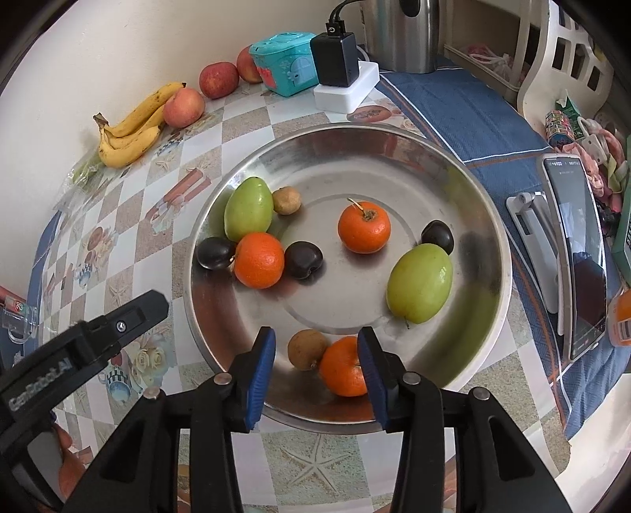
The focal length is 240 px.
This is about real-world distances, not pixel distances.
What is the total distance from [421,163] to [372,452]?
222 millimetres

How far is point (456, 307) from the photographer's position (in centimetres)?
14.4

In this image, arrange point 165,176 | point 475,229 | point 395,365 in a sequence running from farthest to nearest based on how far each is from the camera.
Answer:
point 165,176
point 475,229
point 395,365

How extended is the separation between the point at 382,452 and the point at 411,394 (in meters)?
0.10

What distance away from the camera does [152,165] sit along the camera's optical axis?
0.934 feet

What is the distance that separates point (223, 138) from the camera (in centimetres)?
26.2

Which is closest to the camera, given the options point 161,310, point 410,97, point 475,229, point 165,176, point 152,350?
point 161,310

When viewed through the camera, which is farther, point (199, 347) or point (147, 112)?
point (147, 112)

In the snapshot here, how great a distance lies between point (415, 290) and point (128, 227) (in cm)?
33.7

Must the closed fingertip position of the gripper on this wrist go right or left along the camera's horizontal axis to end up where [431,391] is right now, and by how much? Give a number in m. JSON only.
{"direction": "right", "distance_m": 0.040}

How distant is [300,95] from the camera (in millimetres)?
272

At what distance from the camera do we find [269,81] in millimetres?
262

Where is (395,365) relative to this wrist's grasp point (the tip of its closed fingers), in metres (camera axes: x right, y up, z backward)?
(0.032, -0.002, 0.039)

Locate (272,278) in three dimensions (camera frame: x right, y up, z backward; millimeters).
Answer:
(-28, -5, -160)

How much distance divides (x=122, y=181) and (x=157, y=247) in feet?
0.71

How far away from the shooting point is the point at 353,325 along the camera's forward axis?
160mm

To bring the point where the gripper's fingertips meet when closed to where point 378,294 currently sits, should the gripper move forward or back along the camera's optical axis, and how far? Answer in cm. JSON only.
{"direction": "forward", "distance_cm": 3.5}

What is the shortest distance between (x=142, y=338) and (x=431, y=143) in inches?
12.56

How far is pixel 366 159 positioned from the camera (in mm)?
196

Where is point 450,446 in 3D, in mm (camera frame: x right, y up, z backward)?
(94, -120, -114)

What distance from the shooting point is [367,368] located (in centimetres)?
9.9

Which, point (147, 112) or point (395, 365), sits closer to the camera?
point (395, 365)

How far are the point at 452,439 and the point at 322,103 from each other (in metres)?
0.35

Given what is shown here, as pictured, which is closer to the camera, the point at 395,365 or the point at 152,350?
the point at 395,365

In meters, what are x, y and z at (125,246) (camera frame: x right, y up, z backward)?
(-0.242, 0.032, -0.240)

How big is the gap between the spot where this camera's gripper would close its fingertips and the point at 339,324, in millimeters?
37

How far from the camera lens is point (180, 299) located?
19.5 cm
